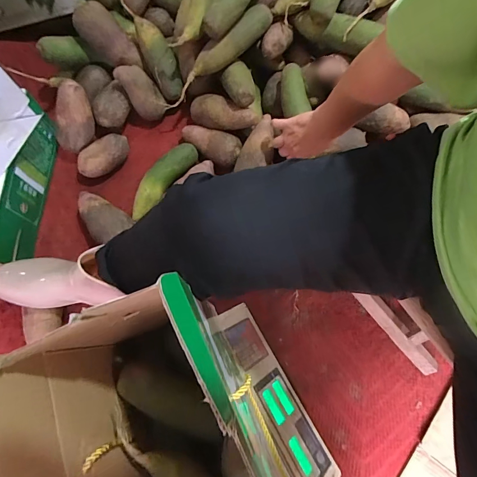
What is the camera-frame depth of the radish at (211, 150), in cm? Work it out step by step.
Edges: (181, 131), (237, 158)
True span across the view ≈ 13.3 cm
Span in pixels = √((237 - 181)² + (158 - 131)²) = 62 px
Focal length ≈ 330 px
Distance from the camera = focal length × true span / span in pixels = 330 × 13.3 / 62 = 70.8 cm
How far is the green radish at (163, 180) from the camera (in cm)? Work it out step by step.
Edges: (196, 148), (131, 215)
True span across the view ≈ 19.6 cm
Span in pixels = √((196 - 131)² + (215 - 148)²) = 93 px
Distance from the camera = focal length × true span / span in pixels = 330 × 19.6 / 93 = 69.5 cm
